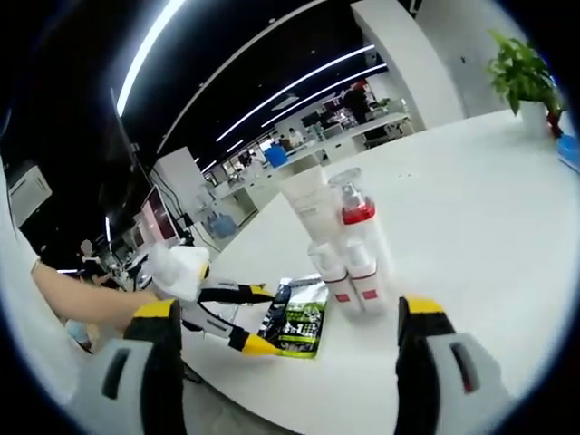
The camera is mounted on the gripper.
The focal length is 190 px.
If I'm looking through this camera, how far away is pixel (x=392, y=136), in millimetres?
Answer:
roughly 2619 millimetres
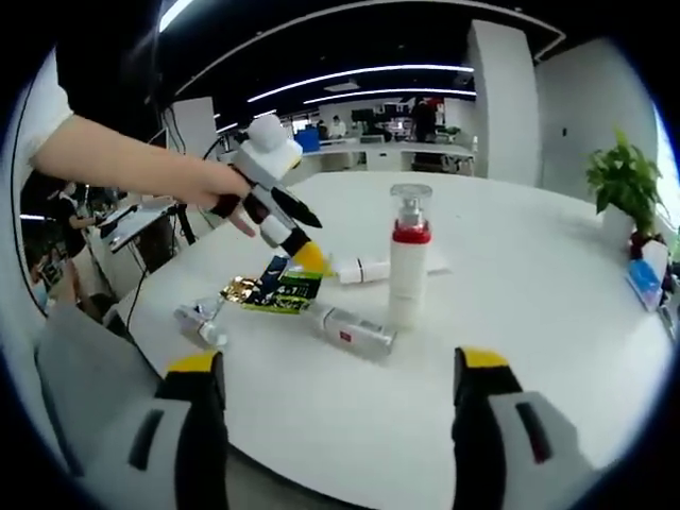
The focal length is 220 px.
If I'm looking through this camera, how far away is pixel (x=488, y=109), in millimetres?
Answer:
roughly 1626 millimetres
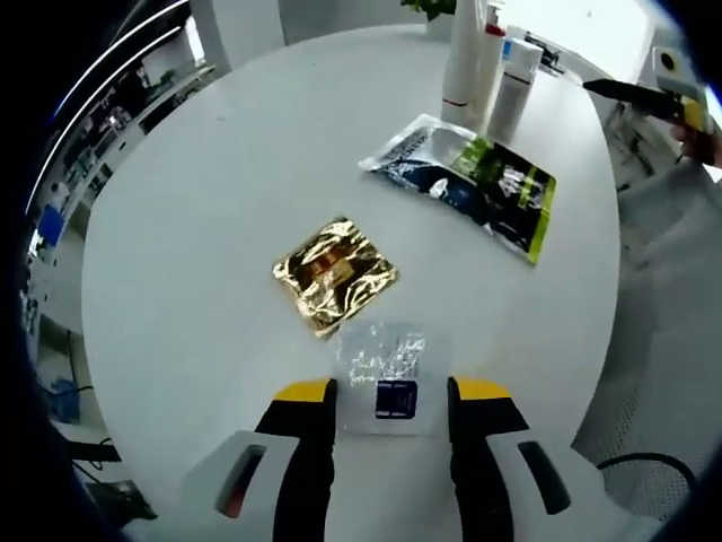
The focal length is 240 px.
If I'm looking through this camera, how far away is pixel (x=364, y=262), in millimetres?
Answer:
roughly 151 millimetres
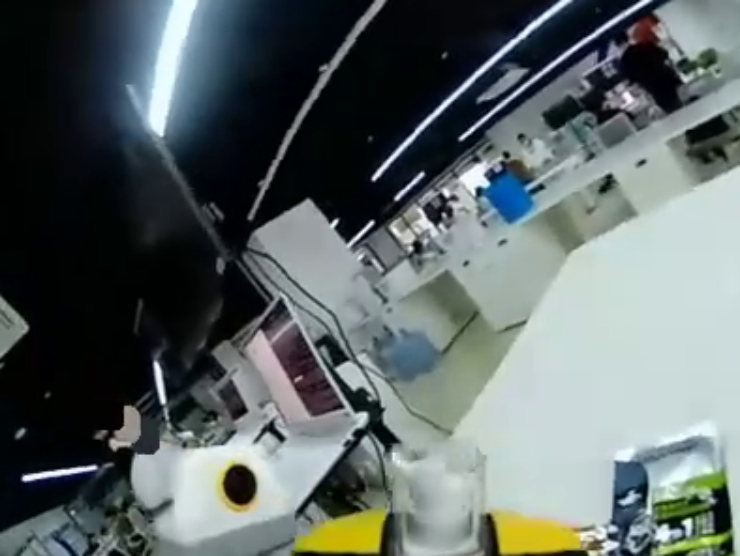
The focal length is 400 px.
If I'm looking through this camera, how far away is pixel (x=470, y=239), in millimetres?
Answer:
roughly 3127 millimetres
